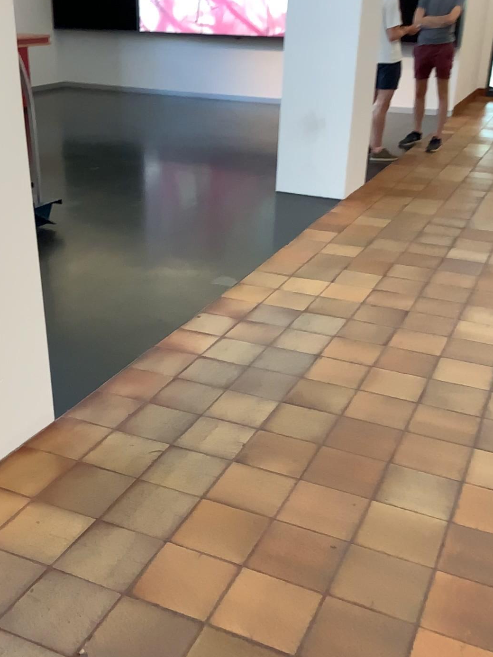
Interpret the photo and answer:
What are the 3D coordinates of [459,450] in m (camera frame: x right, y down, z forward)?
(0.79, 0.45, 2.83)

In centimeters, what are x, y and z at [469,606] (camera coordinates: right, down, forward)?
(62, 77, 209)

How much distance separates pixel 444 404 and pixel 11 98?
79.5 inches

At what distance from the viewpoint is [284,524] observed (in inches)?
93.6

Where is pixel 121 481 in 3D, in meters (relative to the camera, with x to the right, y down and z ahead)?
(-0.43, 0.53, 2.56)

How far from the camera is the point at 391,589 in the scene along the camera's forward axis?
2134mm

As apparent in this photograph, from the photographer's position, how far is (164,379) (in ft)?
10.7

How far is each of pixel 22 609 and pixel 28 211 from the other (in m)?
1.32

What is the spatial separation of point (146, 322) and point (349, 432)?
1.35 meters

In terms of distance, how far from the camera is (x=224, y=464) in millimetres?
2679

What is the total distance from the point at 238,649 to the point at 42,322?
7.12 feet

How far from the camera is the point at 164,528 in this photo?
92.1 inches

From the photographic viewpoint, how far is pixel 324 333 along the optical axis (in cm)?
377

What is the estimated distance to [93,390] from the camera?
315 centimetres

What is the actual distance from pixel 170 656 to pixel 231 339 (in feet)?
6.41

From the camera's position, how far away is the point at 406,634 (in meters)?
1.98

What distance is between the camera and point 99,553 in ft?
7.28
